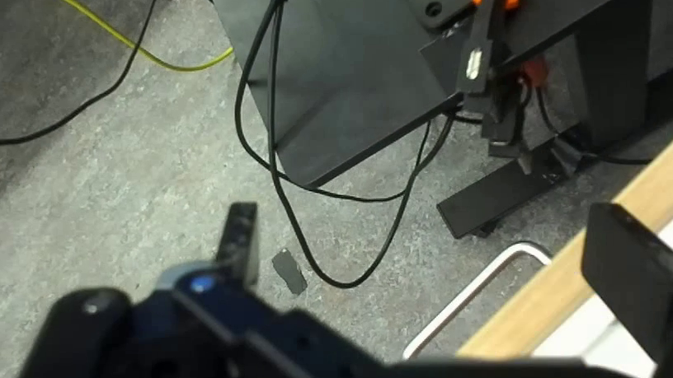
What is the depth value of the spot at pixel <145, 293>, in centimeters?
138.8 centimeters
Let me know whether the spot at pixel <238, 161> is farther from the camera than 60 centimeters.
yep
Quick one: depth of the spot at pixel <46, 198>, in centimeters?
157.1 centimeters
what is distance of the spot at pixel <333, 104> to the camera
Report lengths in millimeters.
441 millimeters
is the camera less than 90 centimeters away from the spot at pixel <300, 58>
yep
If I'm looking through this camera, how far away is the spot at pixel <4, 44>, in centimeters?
177.1 centimeters
